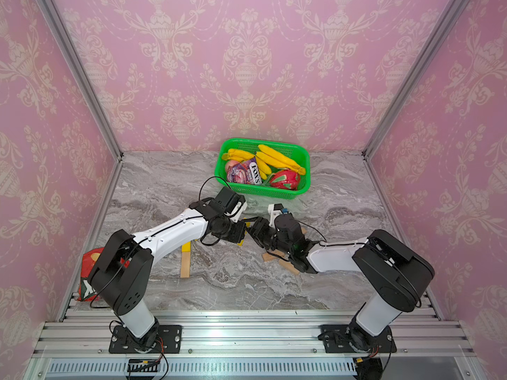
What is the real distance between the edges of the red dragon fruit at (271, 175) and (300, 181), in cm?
11.5
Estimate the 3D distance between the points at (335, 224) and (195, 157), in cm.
66.5
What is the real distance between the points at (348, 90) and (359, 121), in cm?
18.5
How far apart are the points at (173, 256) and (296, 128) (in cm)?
73.4
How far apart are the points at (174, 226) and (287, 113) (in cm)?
74.7
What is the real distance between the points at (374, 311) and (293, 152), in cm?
70.0
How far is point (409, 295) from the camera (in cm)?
45.0
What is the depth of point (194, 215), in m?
0.609
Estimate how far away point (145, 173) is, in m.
1.157
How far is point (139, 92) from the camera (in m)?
1.015
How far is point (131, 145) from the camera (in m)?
1.234
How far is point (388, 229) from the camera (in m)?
0.984
